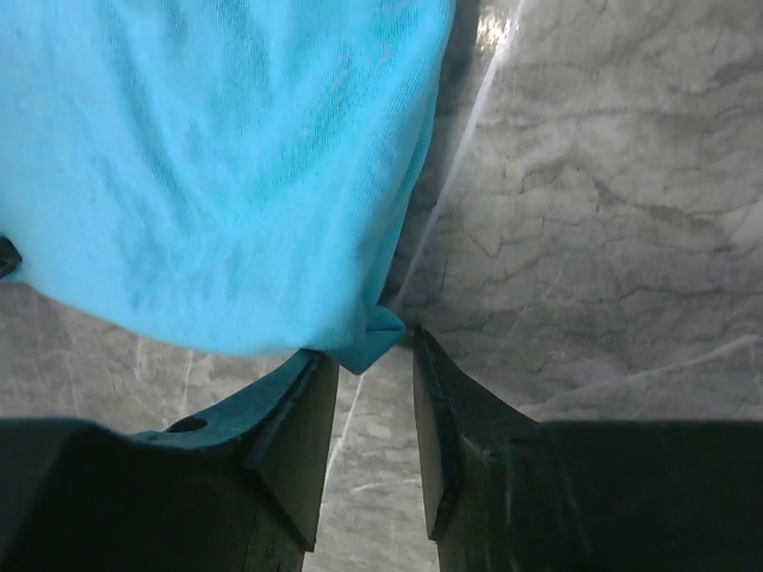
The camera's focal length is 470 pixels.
* **hand lateral shift for the shirt at pixel [240, 156]:** left 4.1 cm
* **tool tip to the shirt at pixel [240, 156] along axis:** 3.8 cm
